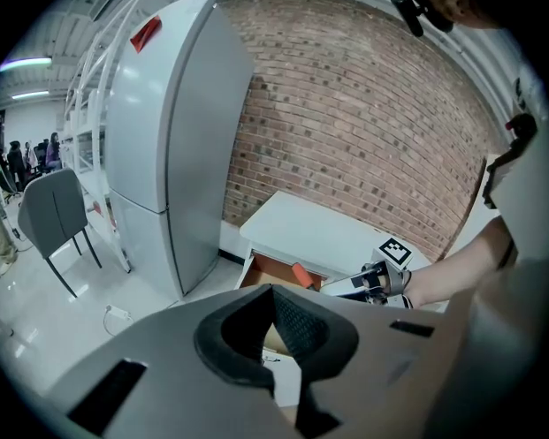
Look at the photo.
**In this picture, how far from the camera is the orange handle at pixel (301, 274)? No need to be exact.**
260 millimeters, roughly.

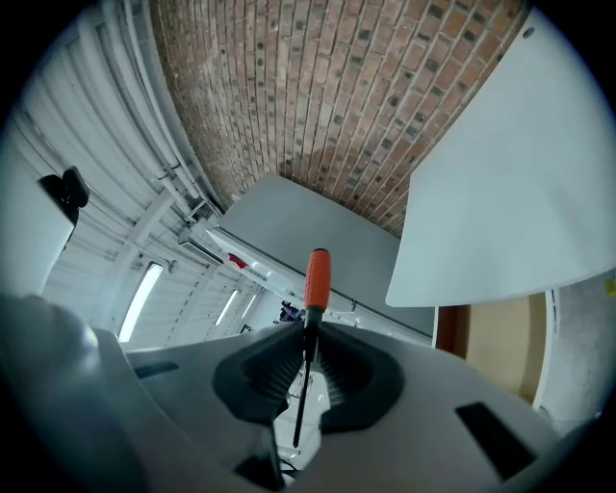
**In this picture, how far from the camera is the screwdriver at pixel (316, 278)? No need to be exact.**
125 millimeters, roughly.

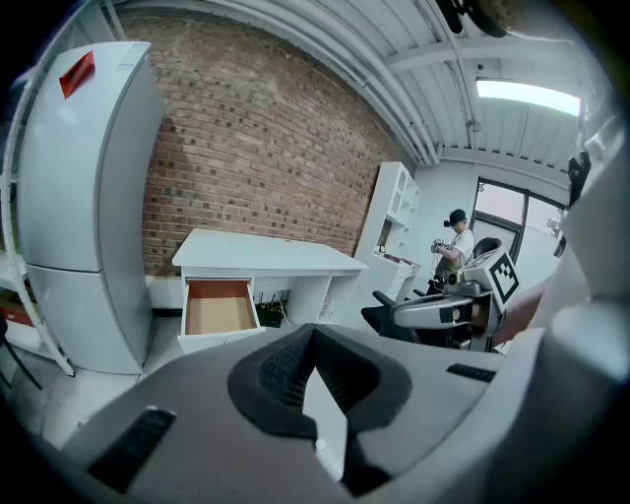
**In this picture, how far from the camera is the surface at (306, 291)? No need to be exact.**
1257 millimeters, roughly.

